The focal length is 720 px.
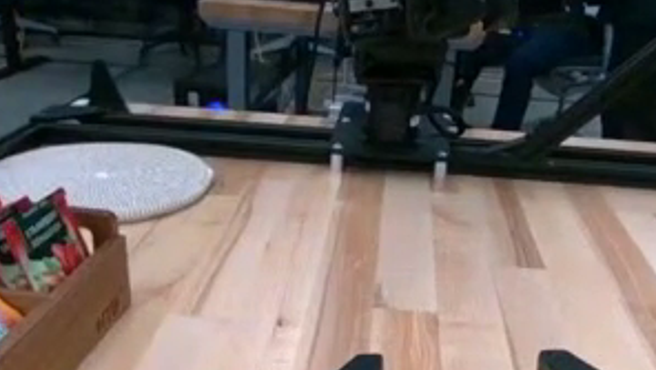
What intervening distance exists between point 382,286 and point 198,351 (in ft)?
0.47

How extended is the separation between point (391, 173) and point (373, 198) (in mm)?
70

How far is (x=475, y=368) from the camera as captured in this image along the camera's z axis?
0.42 m

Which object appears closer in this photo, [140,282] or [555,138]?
[140,282]

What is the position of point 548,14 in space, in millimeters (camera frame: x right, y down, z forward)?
(179, -137, 582)

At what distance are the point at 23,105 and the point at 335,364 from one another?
3.47 metres

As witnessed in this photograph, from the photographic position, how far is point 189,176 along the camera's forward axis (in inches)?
26.97

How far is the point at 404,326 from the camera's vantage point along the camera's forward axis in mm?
459

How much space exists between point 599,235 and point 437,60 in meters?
0.24

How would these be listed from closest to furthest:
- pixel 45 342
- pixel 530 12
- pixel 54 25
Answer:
pixel 45 342, pixel 530 12, pixel 54 25

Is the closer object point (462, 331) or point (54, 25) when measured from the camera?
point (462, 331)

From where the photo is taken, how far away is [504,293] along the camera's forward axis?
0.51 meters

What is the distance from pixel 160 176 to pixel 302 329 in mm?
284

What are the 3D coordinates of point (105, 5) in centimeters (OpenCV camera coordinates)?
(-112.9, -90.9, 393.9)

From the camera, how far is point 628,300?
50.3cm

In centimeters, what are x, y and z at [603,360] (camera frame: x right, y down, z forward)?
(17.3, 10.9, 42.7)

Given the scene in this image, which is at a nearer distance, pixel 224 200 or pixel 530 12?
pixel 530 12

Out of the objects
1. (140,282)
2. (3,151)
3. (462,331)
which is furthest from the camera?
(3,151)

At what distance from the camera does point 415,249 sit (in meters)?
0.57

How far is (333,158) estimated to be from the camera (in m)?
0.75

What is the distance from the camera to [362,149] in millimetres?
743

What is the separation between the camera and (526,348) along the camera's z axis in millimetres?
439

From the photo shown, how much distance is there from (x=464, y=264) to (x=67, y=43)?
423.2 cm
